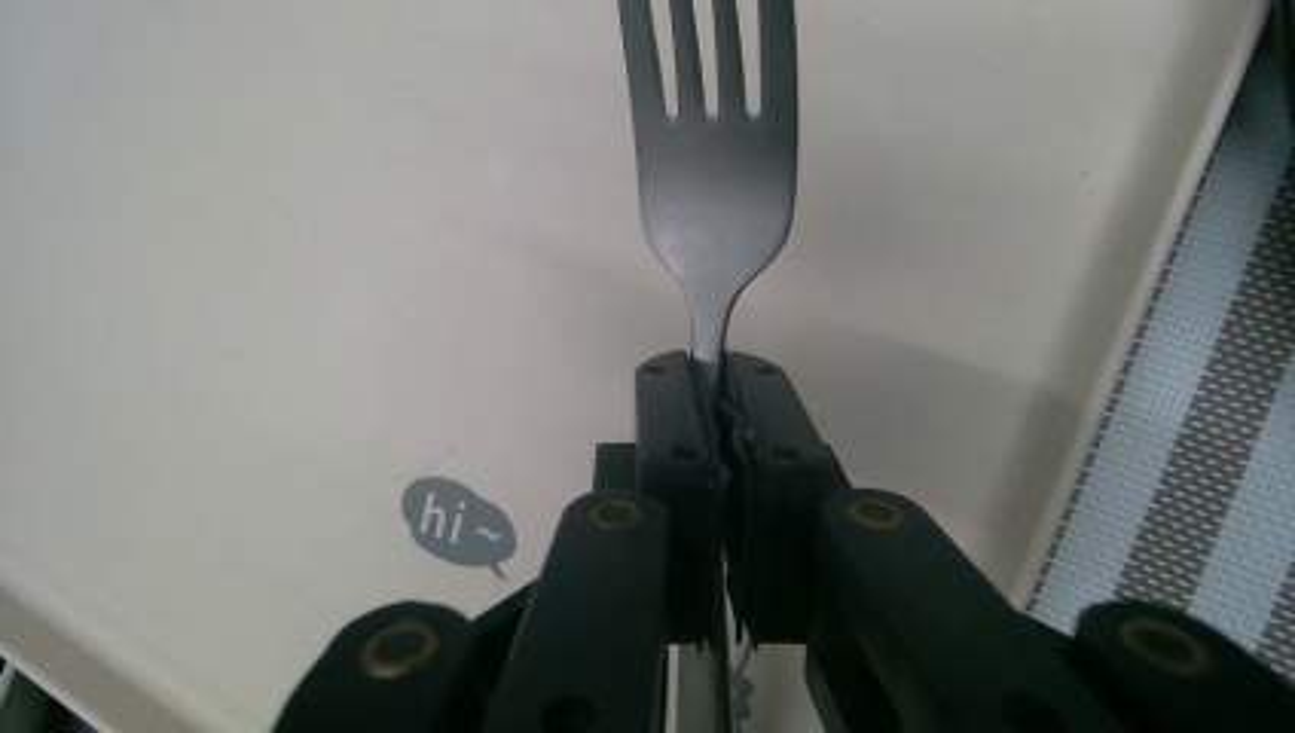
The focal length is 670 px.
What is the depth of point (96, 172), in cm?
20.7
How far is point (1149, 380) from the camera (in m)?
0.13
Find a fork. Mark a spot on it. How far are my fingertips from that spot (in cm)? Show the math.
Where the fingertips would meet: pixel (699, 405), depth ≈ 11.2 cm
Fork: pixel (716, 160), depth ≈ 9.2 cm
Ahead = object depth − fingertip depth = 9.2 − 11.2 = -2.0 cm
Right of the fingertips ≈ 0.1 cm
Down from the fingertips ≈ -3.5 cm
Distance = √(ahead² + right² + down²) = √((-2.0)² + 0.1² + (-3.5)²) = 4.0 cm
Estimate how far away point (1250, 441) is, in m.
0.12
